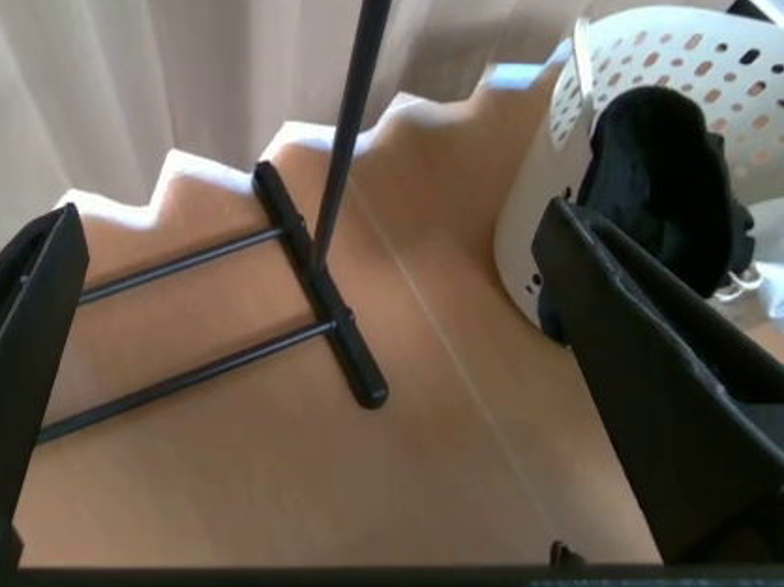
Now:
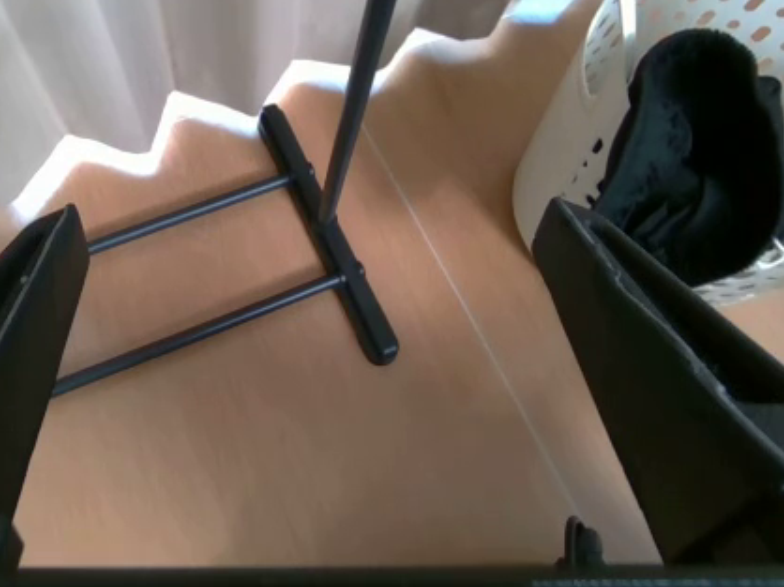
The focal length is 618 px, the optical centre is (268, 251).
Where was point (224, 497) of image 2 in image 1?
[218, 541]
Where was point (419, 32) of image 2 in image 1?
[402, 96]
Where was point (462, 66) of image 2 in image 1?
[443, 128]
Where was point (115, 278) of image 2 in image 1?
[112, 325]
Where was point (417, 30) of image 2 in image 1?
[401, 94]
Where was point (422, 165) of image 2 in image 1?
[408, 218]
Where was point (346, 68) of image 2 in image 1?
[333, 127]
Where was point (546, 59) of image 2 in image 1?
[521, 121]
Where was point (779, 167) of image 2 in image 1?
[728, 209]
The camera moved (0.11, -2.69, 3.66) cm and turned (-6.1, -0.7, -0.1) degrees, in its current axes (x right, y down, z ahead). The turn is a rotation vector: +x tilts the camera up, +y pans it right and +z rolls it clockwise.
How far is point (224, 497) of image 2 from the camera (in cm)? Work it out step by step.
In image 1: (218, 541)
Lens distortion: small
Without the rotation = (218, 541) rotated by (6.1, 0.7, 0.1) degrees = (227, 464)
Parallax in y = 464 − 497 = -33 px
Pixels from centre = 464 − 251 = 213 px
Depth = (focal length × move down − pixels from centre × move ahead) / parallax = (618 × (-2.69) − 213 × 3.66) / (-33) = (-1662.42 − 779.58) / (-33) = -2442 / (-33) = 74.0 cm
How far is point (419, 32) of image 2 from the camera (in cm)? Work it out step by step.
In image 1: (402, 96)
Lens distortion: small
Without the rotation = (402, 96) rotated by (6.1, 0.7, 0.1) degrees = (415, 24)
Parallax in y = 24 − 32 = -8 px, too small to triangulate
Depth ≈ 104.2 cm
